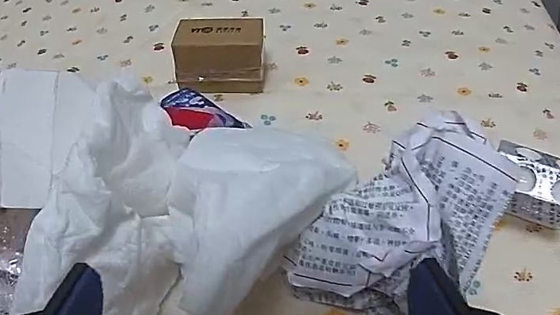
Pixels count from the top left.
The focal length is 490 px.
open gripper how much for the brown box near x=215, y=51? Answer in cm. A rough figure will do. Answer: approximately 5 cm
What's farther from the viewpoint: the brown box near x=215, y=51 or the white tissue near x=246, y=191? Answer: the brown box
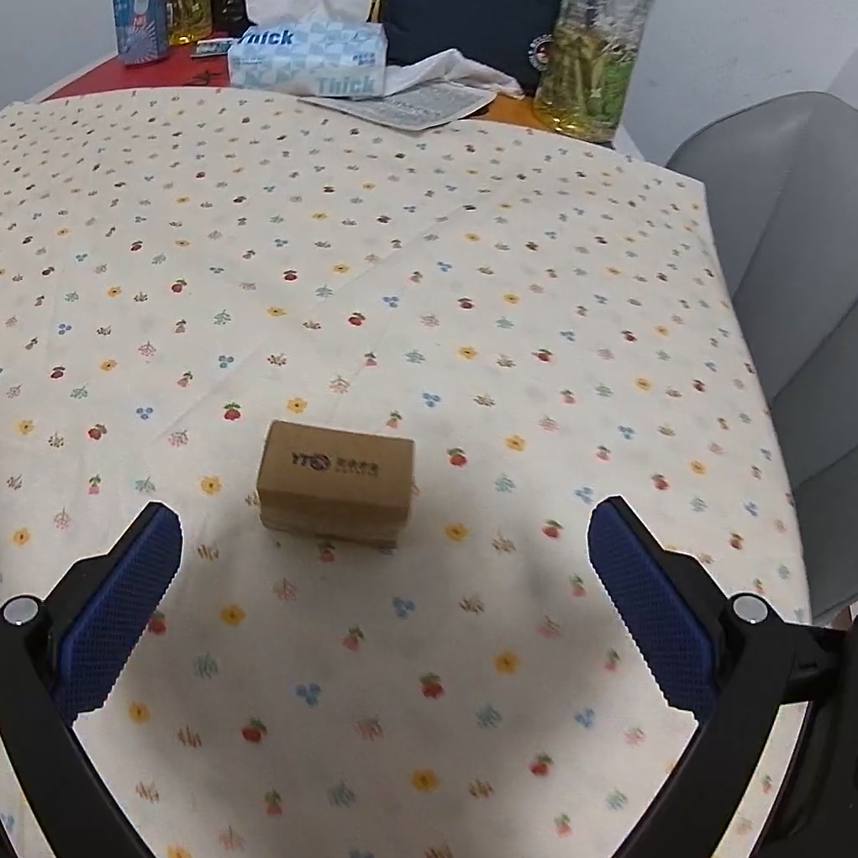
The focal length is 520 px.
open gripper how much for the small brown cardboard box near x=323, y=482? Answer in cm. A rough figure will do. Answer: approximately 5 cm
